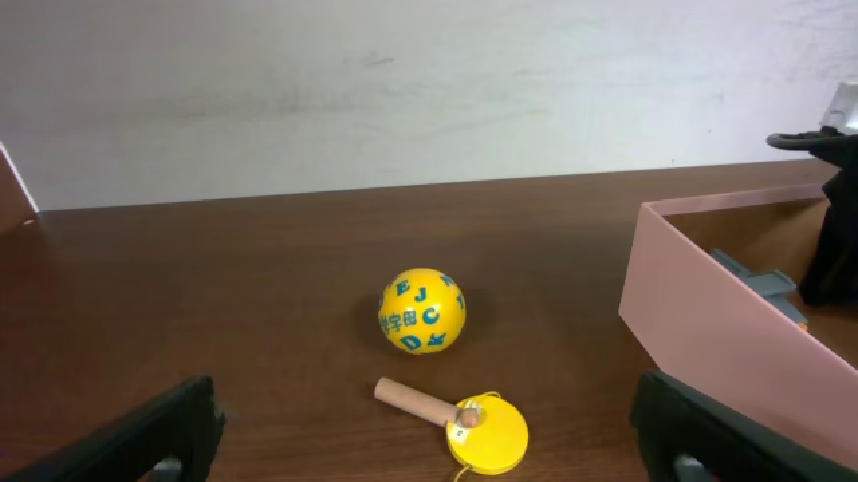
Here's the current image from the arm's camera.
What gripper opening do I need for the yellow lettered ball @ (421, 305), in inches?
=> 2.5 in
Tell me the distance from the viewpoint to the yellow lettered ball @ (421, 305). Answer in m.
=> 0.320 m
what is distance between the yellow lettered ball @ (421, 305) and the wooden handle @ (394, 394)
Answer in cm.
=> 6.5 cm
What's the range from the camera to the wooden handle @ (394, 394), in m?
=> 0.287 m
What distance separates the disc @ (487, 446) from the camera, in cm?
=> 25.6 cm
